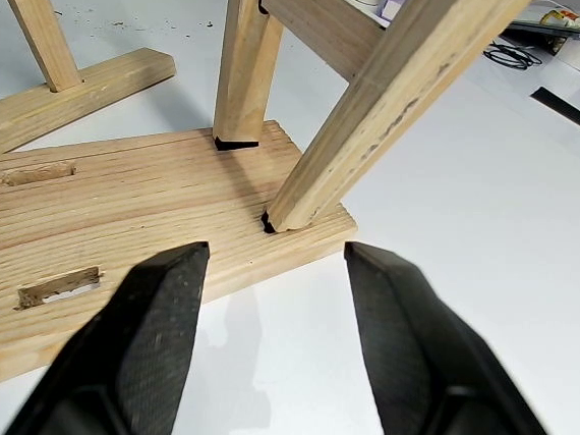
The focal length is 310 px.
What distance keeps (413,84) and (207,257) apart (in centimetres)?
9.6

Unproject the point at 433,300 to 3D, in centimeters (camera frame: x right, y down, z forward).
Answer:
(3.1, 1.8, 6.6)

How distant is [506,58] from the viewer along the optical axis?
22.30 inches

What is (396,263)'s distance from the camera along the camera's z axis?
78 mm

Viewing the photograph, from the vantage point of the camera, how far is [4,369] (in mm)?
128

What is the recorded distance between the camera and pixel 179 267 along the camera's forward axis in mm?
80

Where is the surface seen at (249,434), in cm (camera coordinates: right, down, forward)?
(-1.8, 9.7, 13.5)

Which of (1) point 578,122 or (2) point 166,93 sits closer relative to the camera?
(2) point 166,93

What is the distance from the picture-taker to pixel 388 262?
8.0 cm

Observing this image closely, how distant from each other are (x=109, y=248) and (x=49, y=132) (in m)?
0.145

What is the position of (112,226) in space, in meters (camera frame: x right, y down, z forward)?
(-0.098, 0.005, 0.171)

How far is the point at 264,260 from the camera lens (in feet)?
0.585

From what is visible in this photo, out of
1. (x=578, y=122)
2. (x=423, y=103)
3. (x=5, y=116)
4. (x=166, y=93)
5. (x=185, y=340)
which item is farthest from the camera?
(x=578, y=122)

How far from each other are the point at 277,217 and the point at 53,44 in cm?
21.5

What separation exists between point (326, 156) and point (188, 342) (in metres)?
0.100

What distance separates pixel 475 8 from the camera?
0.096m

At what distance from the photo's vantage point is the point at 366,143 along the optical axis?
13.8 cm

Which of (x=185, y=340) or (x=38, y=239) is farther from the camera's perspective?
(x=38, y=239)

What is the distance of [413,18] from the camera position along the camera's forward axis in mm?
104

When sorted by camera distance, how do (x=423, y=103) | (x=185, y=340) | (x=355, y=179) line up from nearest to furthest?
(x=185, y=340) < (x=423, y=103) < (x=355, y=179)

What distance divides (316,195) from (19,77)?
0.295 metres

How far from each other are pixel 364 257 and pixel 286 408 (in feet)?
0.328
